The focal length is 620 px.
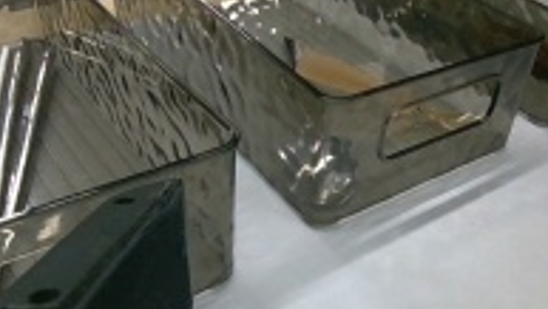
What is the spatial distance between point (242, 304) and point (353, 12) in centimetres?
28.0

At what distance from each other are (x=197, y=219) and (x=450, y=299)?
121 millimetres

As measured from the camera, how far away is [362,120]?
27.6 cm

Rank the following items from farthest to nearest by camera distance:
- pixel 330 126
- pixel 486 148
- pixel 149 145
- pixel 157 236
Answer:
pixel 486 148 > pixel 149 145 > pixel 330 126 > pixel 157 236

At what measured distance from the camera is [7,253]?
8.08 inches

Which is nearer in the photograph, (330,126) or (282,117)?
(330,126)

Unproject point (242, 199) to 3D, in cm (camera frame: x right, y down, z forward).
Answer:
(-1.5, 2.4, 32.6)

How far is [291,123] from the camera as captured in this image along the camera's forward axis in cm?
29.4

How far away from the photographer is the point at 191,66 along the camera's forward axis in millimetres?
376

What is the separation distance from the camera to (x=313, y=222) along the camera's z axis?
307 millimetres

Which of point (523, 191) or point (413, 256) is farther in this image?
point (523, 191)

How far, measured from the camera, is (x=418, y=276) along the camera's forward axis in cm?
28.6

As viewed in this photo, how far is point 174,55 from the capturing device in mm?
394

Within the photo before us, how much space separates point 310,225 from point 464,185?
9.6cm

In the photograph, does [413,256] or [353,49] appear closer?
[413,256]

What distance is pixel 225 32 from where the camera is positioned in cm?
32.3

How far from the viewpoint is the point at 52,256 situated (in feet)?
0.256

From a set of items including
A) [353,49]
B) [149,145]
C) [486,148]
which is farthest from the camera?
[353,49]

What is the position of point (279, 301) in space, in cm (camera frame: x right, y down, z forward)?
(0.3, 6.5, 27.3)

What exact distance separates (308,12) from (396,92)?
0.835ft

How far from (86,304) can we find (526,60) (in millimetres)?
309

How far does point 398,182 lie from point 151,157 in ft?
0.421

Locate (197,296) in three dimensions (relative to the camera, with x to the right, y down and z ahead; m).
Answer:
(-0.032, 0.062, 0.274)
